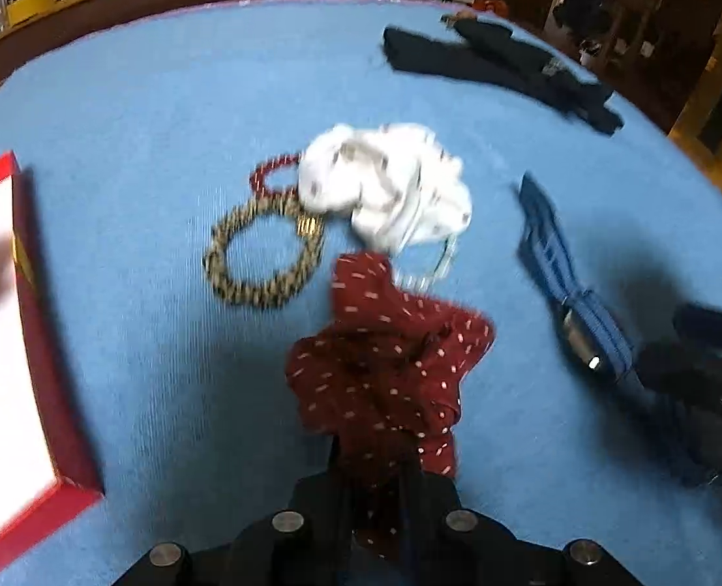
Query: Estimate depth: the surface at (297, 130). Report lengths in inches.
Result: 9.9in
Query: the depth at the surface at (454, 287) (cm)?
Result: 18.0cm
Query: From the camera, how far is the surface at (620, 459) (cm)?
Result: 13.3cm
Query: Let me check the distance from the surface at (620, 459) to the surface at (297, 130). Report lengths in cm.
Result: 26.2cm
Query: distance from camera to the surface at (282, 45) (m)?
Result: 0.363m
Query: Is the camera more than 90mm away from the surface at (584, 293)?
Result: Yes
